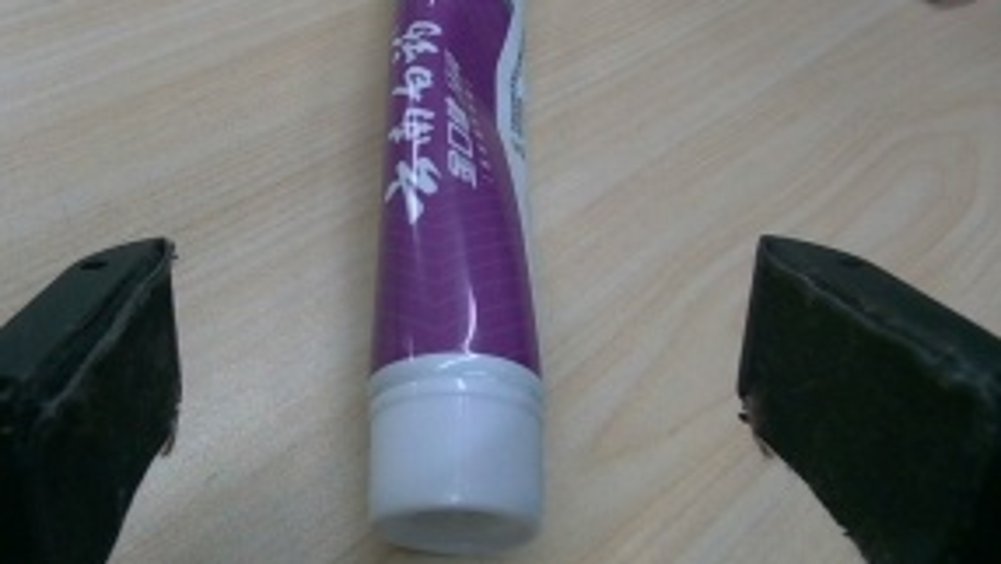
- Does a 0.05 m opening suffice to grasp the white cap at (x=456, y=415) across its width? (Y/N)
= Y.
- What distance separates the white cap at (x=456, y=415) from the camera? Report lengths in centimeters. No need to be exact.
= 12
